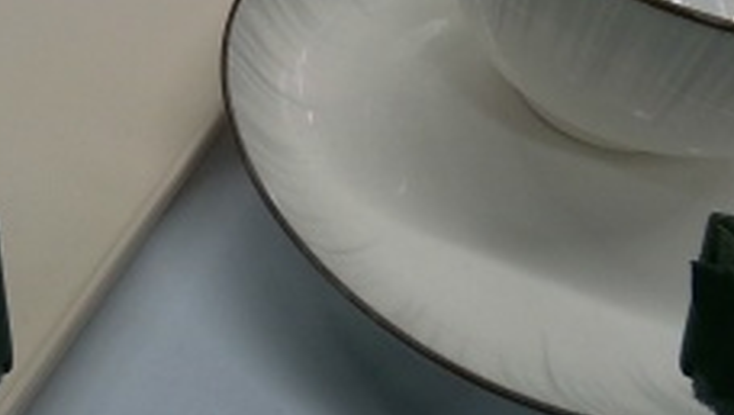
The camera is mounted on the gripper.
- At what distance from the camera does the spot at pixel <716, 300> appear?
- 8.7 cm
- Tell me the distance from the camera to the bowl at pixel <664, 17>.
- 13.0 cm
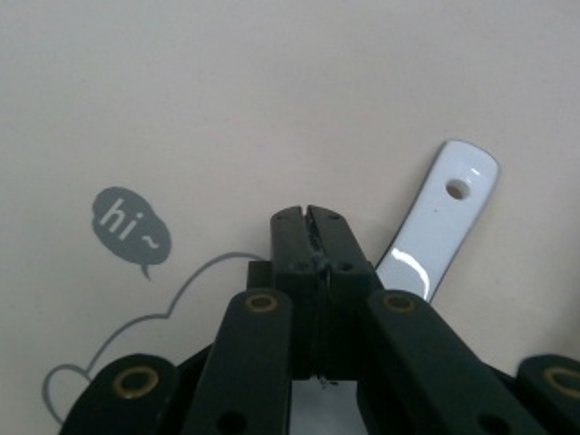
- At what distance from the camera does the spot at pixel <58, 169> appear?
- 12.9 cm
- Tell me the distance from the camera to the spot at pixel <169, 178>.
- 12.6 cm
